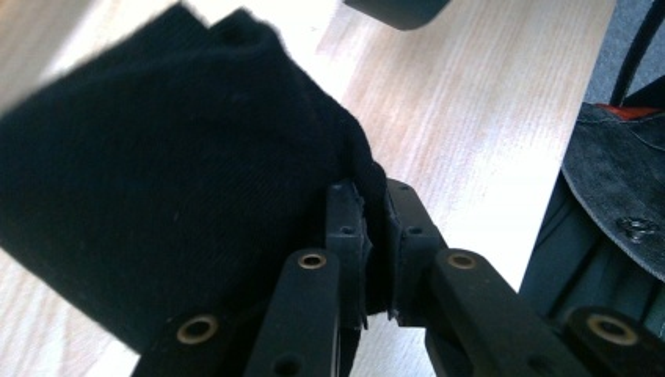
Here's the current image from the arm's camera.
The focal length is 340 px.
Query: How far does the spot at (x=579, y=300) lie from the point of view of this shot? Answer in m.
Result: Approximately 0.189 m
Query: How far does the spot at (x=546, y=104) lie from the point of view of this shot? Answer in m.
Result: Approximately 0.135 m
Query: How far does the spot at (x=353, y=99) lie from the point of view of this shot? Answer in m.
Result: Approximately 0.126 m
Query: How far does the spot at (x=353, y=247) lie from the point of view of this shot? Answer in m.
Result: Approximately 0.068 m
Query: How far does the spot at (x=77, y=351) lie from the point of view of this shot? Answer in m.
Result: Approximately 0.106 m
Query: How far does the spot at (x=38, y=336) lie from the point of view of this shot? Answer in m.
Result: Approximately 0.106 m
